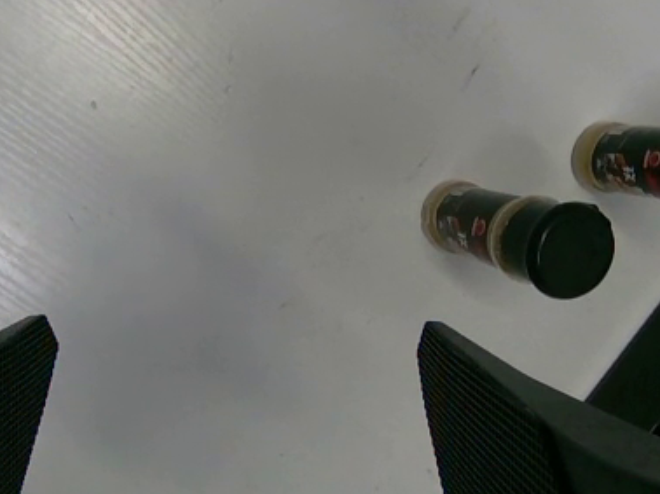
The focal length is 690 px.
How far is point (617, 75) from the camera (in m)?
0.376
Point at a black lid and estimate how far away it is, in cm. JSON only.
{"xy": [570, 252], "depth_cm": 27.4}
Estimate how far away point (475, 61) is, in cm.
35.7
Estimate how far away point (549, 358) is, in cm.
40.4
